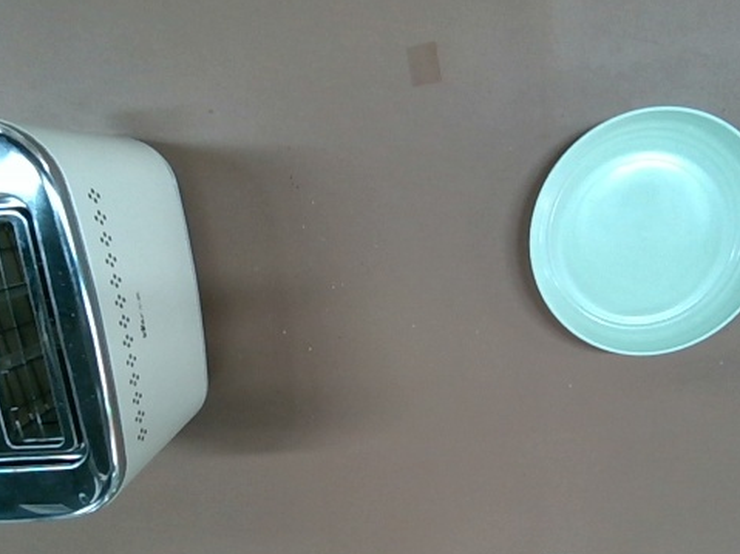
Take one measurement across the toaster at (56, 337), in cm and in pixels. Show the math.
True size ≈ 24.0 cm
Edges: (56, 131), (56, 517)
Size in the image = 517 - 131 = 386 px
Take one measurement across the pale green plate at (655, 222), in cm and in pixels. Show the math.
True size ≈ 19.8 cm
Edges: (654, 108), (654, 354)
Size in the image = 354 - 108 = 246 px
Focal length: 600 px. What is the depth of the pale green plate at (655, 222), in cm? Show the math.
Distance from the camera = focal length * true size / size in the image = 600 * 19.8 / 246 = 48.3 cm
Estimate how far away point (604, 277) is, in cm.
50.4
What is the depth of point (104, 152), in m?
0.394
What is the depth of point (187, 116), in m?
0.485
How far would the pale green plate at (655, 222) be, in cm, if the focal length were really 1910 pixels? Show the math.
Distance from the camera = focal length * true size / size in the image = 1910 * 19.8 / 246 = 153.7 cm
